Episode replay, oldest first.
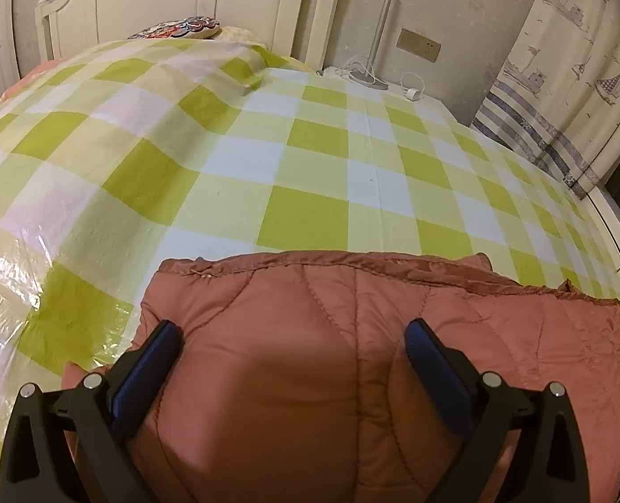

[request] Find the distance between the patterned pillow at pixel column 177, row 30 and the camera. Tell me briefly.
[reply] Somewhere near 519 millimetres.
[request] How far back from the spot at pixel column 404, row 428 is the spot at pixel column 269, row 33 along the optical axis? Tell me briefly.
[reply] Estimated 682 millimetres.
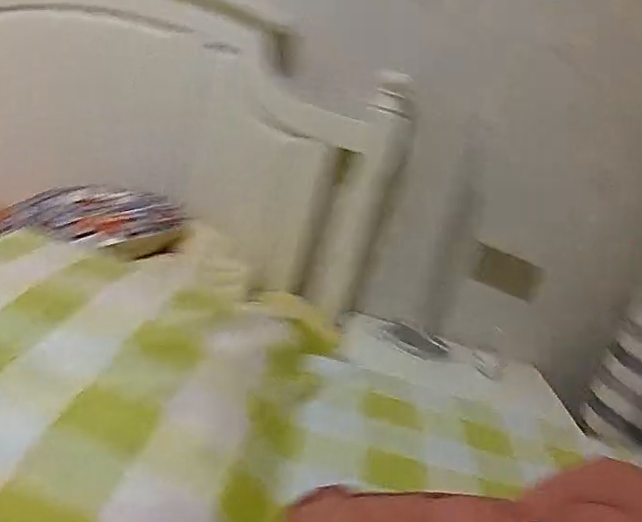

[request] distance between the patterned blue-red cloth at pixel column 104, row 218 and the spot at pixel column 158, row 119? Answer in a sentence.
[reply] My estimate is 353 millimetres.
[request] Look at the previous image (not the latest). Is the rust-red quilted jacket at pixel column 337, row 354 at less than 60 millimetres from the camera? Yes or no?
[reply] No.
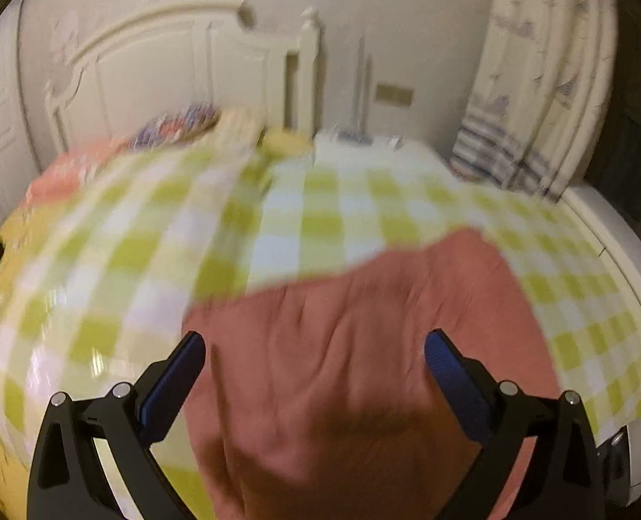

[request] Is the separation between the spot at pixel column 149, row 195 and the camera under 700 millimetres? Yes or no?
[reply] Yes.
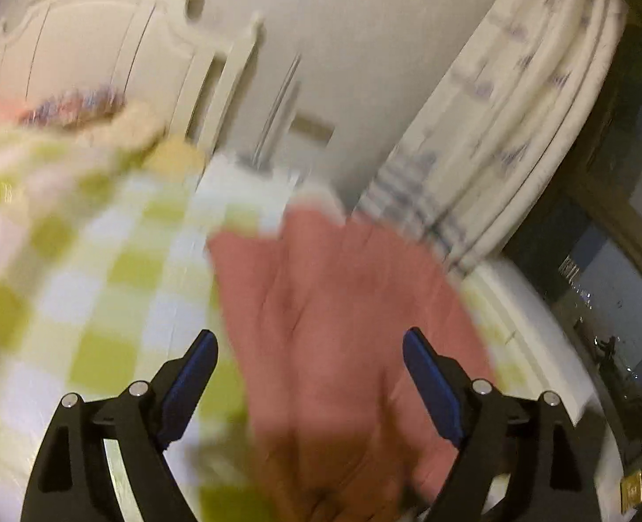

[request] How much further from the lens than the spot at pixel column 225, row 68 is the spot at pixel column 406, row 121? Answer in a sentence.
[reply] Depth difference is 309 millimetres.
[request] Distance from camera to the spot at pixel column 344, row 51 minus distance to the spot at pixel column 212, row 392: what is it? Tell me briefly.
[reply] Around 625 millimetres deeper.
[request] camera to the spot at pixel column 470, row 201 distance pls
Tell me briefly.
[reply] Approximately 690 millimetres.
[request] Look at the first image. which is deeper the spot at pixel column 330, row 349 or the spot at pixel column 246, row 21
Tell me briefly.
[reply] The spot at pixel column 246, row 21, I'd say.
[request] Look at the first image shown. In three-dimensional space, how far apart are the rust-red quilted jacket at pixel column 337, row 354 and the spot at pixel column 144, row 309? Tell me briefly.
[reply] Around 90 millimetres.
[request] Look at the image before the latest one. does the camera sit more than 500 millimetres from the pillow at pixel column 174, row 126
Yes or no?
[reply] Yes.
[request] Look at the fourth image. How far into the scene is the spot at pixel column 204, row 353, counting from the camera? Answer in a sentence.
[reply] It's roughly 93 millimetres from the lens.
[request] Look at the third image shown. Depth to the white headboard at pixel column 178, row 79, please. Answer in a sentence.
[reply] It's about 816 millimetres away.
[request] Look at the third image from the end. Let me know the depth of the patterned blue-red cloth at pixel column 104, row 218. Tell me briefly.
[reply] 968 millimetres.
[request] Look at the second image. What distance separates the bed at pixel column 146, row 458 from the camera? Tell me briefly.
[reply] Approximately 322 millimetres.
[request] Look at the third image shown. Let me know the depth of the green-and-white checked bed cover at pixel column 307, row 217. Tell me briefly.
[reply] Close to 378 millimetres.
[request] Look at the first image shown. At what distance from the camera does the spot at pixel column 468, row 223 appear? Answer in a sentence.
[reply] It's roughly 223 millimetres from the lens.
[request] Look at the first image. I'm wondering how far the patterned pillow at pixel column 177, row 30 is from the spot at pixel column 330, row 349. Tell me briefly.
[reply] Roughly 869 millimetres.
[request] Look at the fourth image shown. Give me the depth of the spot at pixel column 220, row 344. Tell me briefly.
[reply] About 222 millimetres.
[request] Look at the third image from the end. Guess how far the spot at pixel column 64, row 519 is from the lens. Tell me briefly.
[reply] Somewhere near 252 millimetres.
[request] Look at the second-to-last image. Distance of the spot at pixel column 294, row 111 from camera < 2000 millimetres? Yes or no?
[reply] Yes.
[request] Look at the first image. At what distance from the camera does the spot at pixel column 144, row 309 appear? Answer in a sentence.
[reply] I'd say 111 millimetres.
